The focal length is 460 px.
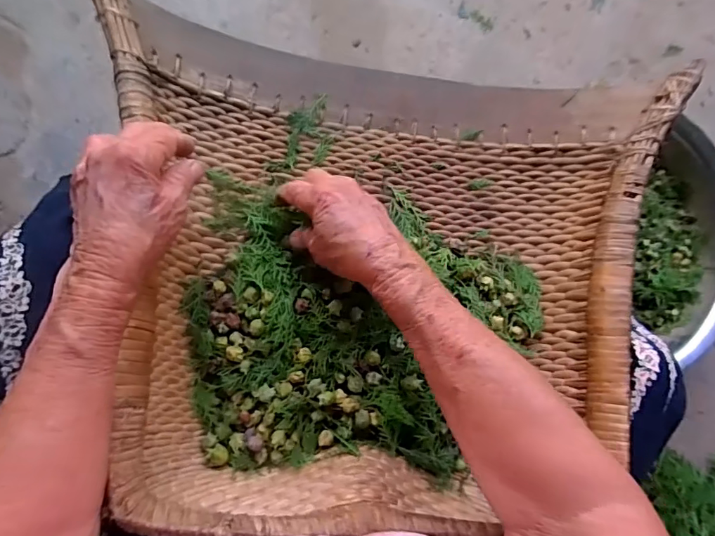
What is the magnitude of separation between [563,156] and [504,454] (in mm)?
319

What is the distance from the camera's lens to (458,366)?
0.30m

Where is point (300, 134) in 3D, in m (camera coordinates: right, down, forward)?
(-0.057, -0.128, 0.462)

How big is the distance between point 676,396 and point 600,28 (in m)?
0.79

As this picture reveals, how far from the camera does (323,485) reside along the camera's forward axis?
36.0cm

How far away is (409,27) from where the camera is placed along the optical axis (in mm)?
859

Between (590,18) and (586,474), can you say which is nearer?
(586,474)

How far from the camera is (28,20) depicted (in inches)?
29.15

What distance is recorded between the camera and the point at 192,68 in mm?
420

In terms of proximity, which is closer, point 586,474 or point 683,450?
point 586,474

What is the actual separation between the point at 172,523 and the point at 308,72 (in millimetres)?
407

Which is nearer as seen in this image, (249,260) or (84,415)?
(84,415)

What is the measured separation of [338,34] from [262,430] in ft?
2.26

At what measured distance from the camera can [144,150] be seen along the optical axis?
295 mm

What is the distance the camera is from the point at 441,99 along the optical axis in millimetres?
487

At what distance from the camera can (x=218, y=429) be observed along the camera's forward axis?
1.259ft

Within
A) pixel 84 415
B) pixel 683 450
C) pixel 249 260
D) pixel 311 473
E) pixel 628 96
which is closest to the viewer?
pixel 84 415

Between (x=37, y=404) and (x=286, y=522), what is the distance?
0.596 feet

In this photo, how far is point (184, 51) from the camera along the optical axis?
16.42 inches

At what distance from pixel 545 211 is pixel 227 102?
327 mm

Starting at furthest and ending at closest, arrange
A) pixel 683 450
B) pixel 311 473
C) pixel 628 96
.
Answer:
pixel 683 450, pixel 628 96, pixel 311 473

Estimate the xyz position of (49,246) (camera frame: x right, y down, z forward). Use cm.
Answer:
(-20.4, -1.4, 29.7)

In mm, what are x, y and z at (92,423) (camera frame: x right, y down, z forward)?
(-160, 94, 261)
